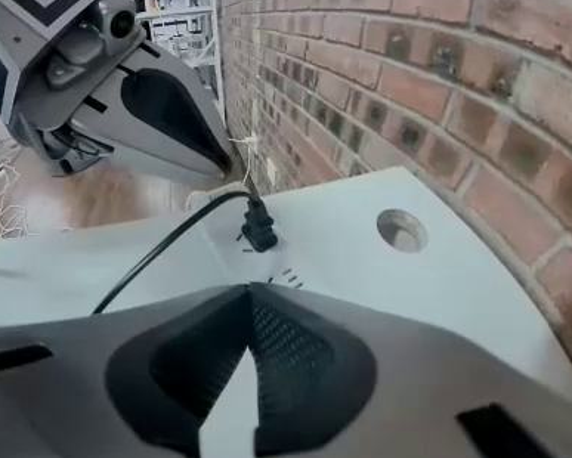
Determine the distance from the black plug near (256, 226) to the point at (404, 73).
~0.285 m.
Determine the distance from the point at (327, 86) to the point at (254, 265).
~0.405 m.
Determine the distance from the point at (223, 92) to the point at (371, 195).
~1.668 m.
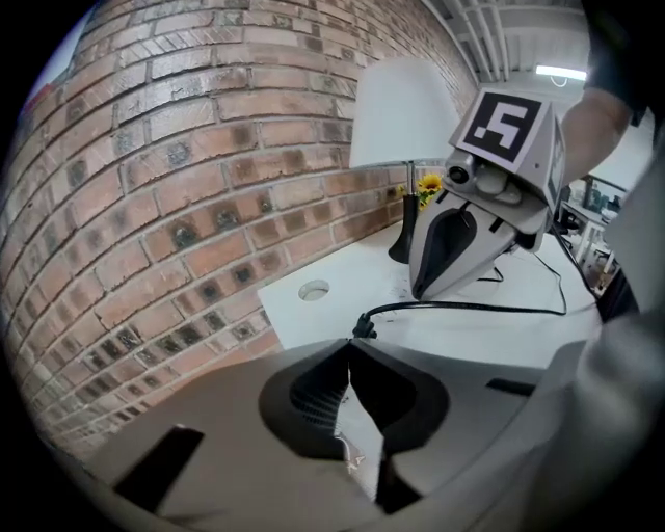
Determine the distance from the point at (321, 239) to the point at (317, 115).
~0.277 m.
Determine the distance from the point at (337, 118) to the point at (248, 136).
~0.202 m.
Determine the distance from the point at (449, 149) to the point at (286, 139).
~0.273 m.
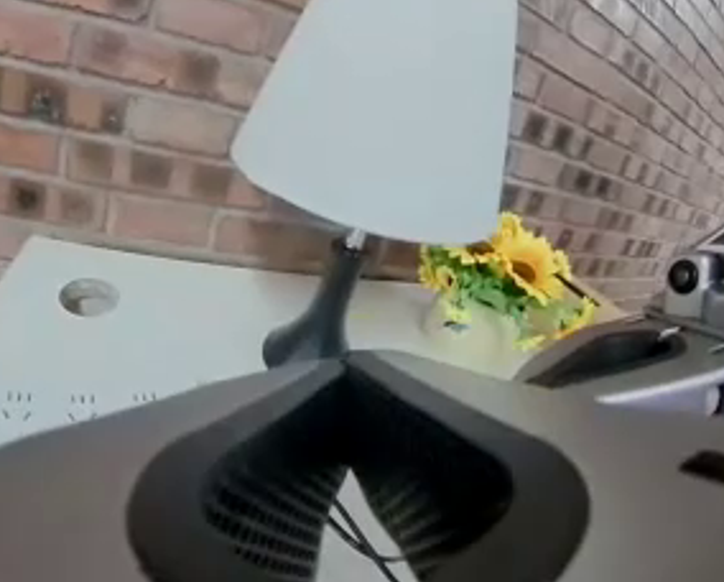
Determine the distance from the point at (664, 21) to the point at (177, 213).
~0.921 m.
Determine the distance from the point at (85, 315) to the lamp near (381, 98).
~0.333 m.
Determine the distance from the point at (577, 266) to the point at (539, 11).
~0.553 m.
